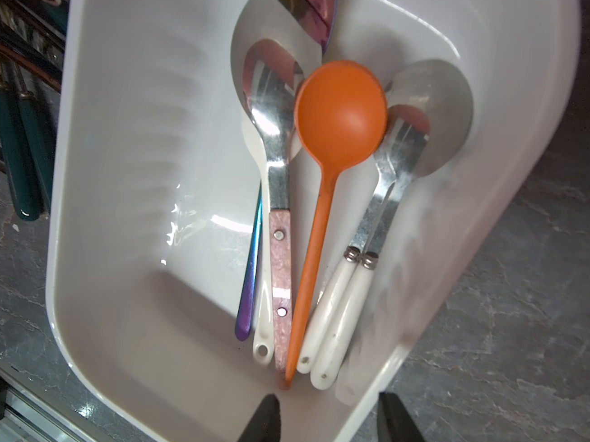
Judging by the wrist camera, the tool tip reaches alignment with the orange spoon at (340, 108) by moving up.
To line the gripper up with the orange spoon at (340, 108), it needs to move 0.4 cm right.
The gripper's remaining advance to be level with the orange spoon at (340, 108) is 8.2 cm.
